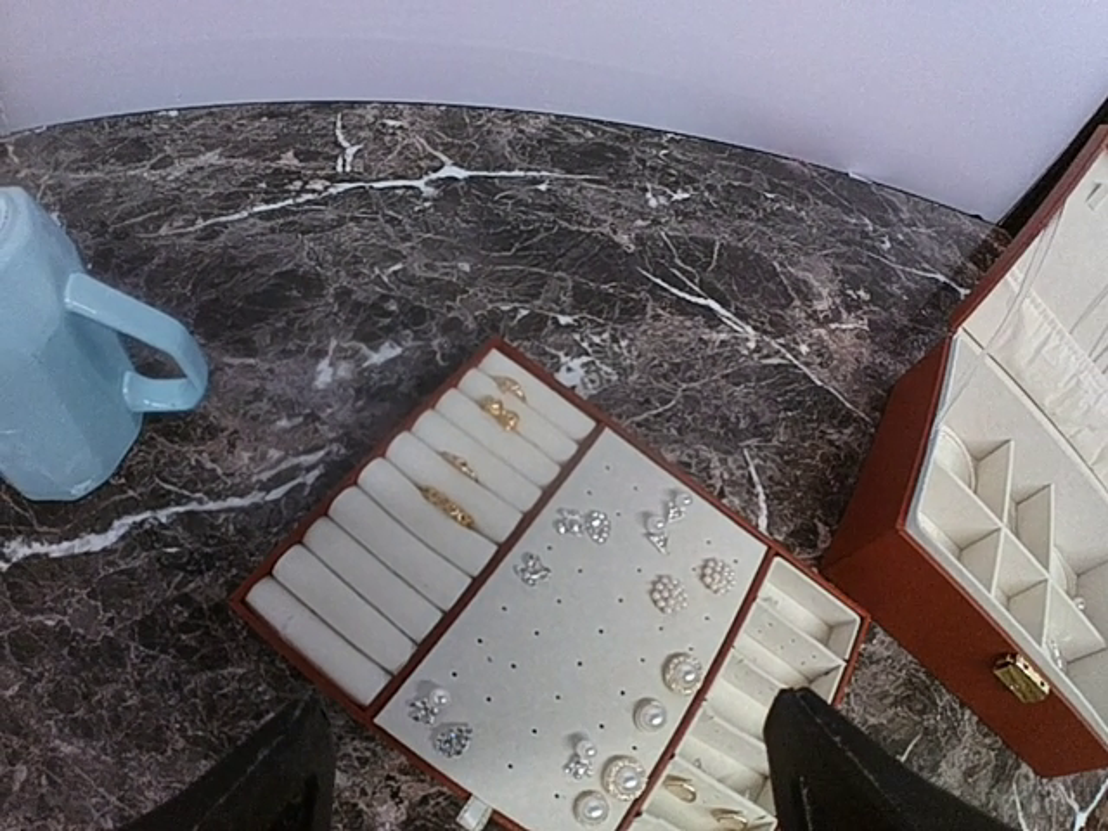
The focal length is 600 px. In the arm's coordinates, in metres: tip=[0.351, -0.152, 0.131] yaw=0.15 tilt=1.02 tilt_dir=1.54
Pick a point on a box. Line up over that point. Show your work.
Box: at (918, 589)
Spot straight below the gripper: (473, 745)
Gap right in the picture ≈ 0.195 m
Gap up in the picture ≈ 0.049 m
Picture right, in the arm's axes = (cos(yaw), sin(yaw)) = (cos(0.15), sin(0.15)) = (0.989, 0.149)
Picture up, in the arm's axes = (-sin(yaw), cos(yaw)) = (-0.149, 0.989)
Move = gap right × picture right + gap up × picture up = 0.195 × (0.989, 0.149) + 0.049 × (-0.149, 0.989) = (0.186, 0.078) m
New position = tip + move = (0.351, -0.152) + (0.186, 0.078) = (0.537, -0.074) m
Distance to move = √(0.186² + 0.078²) = 0.202 m
Lined up already (within 0.02 m)? 0.202 ≥ 0.02, so no
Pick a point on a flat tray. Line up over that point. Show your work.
Flat tray: at (537, 650)
Spot straight below the gripper: (473, 745)
Gap right in the picture ≈ 0.021 m
Gap up in the picture ≈ 0.034 m
Picture right, in the arm's axes = (cos(yaw), sin(yaw)) = (cos(0.15), sin(0.15)) = (0.989, 0.149)
Picture up, in the arm's axes = (-sin(yaw), cos(yaw)) = (-0.149, 0.989)
Move = gap right × picture right + gap up × picture up = 0.021 × (0.989, 0.149) + 0.034 × (-0.149, 0.989) = (0.016, 0.037) m
New position = tip + move = (0.351, -0.152) + (0.016, 0.037) = (0.367, -0.115) m
Distance to move = √(0.016² + 0.037²) = 0.040 m
Lined up already (within 0.02 m)? 0.040 ≥ 0.02, so no
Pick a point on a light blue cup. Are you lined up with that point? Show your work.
Light blue cup: at (61, 364)
Spot straight below the gripper: (473, 745)
Gap right in the picture ≈ -0.154 m
Gap up in the picture ≈ 0.096 m
Picture right, in the arm's axes = (cos(yaw), sin(yaw)) = (cos(0.15), sin(0.15)) = (0.989, 0.149)
Picture up, in the arm's axes = (-sin(yaw), cos(yaw)) = (-0.149, 0.989)
Move = gap right × picture right + gap up × picture up = -0.154 × (0.989, 0.149) + 0.096 × (-0.149, 0.989) = (-0.167, 0.072) m
New position = tip + move = (0.351, -0.152) + (-0.167, 0.072) = (0.184, -0.080) m
Distance to move = √((-0.167)² + 0.072²) = 0.182 m
Lined up (within 0.02 m)? 0.182 ≥ 0.02, so no
